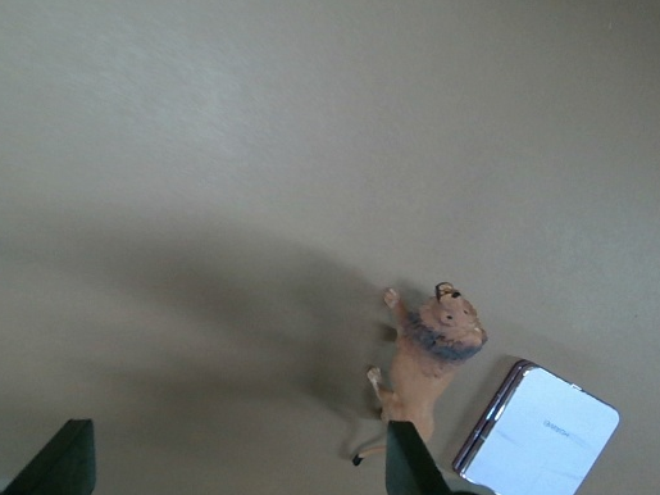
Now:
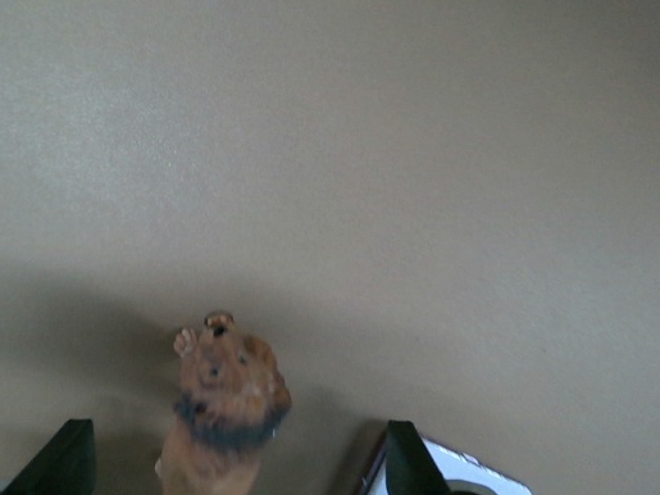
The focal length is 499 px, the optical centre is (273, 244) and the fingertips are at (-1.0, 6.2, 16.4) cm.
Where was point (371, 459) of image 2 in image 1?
[503, 382]
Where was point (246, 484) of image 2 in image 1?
[446, 384]
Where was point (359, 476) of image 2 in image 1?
[494, 393]
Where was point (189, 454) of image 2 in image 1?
[417, 364]
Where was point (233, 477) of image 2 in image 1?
[443, 379]
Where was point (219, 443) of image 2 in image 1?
[446, 357]
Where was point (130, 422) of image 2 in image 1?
[341, 346]
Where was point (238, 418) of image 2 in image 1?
[468, 343]
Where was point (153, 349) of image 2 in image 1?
[369, 299]
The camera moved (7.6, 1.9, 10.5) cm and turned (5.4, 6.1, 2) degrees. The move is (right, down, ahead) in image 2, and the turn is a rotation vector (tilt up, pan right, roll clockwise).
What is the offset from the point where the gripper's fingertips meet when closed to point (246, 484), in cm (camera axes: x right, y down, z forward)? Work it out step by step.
In image 1: (446, 384)
Lens distortion: small
Without the rotation = (446, 384) rotated by (-5.4, -6.1, -2) degrees = (398, 426)
Parallax in x = 398 − 246 = 152 px
Pixels from centre = 398 − 273 = 125 px
Depth = (focal length × move right − pixels from centre × move ahead) / parallax = (499 × 7.6 − 125 × 10.5) / 152 = (3792.4 − 1312.5) / 152 = 2479.9 / 152 = 16.3 cm
Right of the camera = (x − centre x) × depth / focal length = (246 − 273) × 16.3 / 499 = -0.9 cm
Down from the camera = (y − centre y) × depth / focal length = (484 − 244) × 16.3 / 499 = 7.8 cm
From the fingertips = (right, down, depth) − fingertips = (-0.9, 7.8, 16.3) − (-1.0, 6.2, 16.4) = (0.1, 1.6, -0.1) cm
Between the fingers? maybe
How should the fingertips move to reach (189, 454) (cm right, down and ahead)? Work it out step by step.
In image 1: (417, 364)
Lens distortion: small
Without the rotation = (417, 364) rotated by (-5.4, -6.1, -2) degrees = (369, 407)
Parallax in x = 369 − 189 = 180 px
Pixels from centre = 369 − 273 = 96 px
Depth = (focal length × move right − pixels from centre × move ahead) / parallax = (499 × 7.6 − 96 × 10.5) / 180 = (3792.4 − 1008) / 180 = 2784.4 / 180 = 15.5 cm
Right of the camera = (x − centre x) × depth / focal length = (189 − 273) × 15.5 / 499 = -2.6 cm
Down from the camera = (y − centre y) × depth / focal length = (454 − 244) × 15.5 / 499 = 6.5 cm
From the fingertips = (right, down, depth) − fingertips = (-2.6, 6.5, 15.5) − (-1.0, 6.2, 16.4) = (-1.6, 0.3, -0.9) cm
Between the fingers? yes
